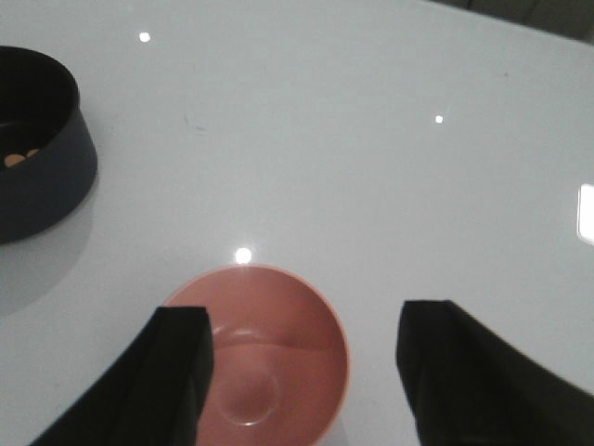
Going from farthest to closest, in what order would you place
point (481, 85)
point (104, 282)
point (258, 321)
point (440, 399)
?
point (481, 85), point (104, 282), point (258, 321), point (440, 399)

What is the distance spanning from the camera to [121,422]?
6.9 cm

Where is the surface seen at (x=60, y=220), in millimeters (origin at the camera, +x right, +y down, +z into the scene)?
(-218, 7, 417)

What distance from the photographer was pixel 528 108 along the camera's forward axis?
0.573m

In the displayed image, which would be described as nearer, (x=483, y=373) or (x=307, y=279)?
(x=483, y=373)

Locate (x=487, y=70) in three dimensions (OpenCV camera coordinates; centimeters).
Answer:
(25.2, -19.3, 61.8)

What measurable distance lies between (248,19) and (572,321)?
0.550 metres

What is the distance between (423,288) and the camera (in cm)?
40.2

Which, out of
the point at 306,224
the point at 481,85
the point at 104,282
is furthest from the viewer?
the point at 481,85

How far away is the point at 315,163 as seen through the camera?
488 millimetres

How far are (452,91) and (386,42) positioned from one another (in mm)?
127

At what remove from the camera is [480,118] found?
1.820ft

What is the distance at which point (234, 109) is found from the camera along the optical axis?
0.535 meters

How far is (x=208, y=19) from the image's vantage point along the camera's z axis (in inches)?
25.60

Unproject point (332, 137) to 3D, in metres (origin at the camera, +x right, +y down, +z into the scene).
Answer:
(0.036, -0.086, 0.516)

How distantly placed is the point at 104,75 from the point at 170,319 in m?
0.541

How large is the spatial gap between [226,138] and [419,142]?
218mm

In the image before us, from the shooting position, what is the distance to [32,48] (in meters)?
0.579

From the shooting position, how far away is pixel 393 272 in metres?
0.410

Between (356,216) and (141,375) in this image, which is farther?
(356,216)

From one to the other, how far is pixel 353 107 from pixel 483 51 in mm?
234

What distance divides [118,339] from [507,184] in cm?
40.7

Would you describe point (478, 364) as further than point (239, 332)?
No
